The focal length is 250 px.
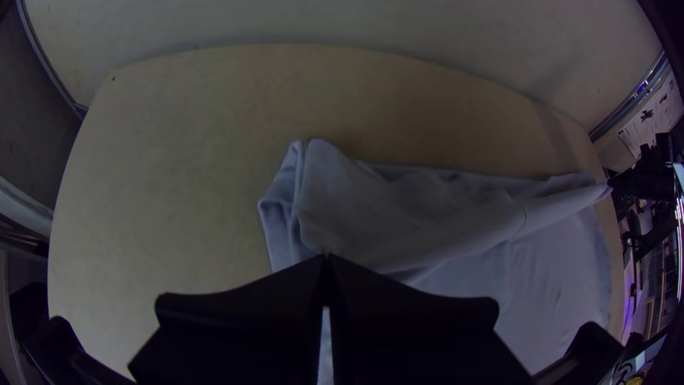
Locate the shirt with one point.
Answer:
[398,221]

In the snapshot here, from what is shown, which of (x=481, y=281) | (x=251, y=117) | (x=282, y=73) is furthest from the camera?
(x=282, y=73)

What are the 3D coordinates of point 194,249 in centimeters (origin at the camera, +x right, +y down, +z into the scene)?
(-10.8, 4.4, 17.8)

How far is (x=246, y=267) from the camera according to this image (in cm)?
18.0

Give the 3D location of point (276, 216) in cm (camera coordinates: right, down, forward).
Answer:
(-3.9, 1.6, 19.0)

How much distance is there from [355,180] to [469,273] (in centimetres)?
13.8

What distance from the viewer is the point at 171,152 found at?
20.7 cm

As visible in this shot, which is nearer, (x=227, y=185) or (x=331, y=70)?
(x=227, y=185)

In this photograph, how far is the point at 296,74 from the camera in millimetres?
268

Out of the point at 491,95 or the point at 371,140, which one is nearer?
the point at 371,140

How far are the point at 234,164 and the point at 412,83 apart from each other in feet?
0.83

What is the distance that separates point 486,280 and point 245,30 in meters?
0.42

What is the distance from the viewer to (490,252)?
0.20 metres

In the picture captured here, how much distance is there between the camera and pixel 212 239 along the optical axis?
0.18 meters

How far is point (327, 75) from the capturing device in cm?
27.5

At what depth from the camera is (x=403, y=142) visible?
25.1cm

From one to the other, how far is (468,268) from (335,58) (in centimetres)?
29.2

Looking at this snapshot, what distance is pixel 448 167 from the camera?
248 mm
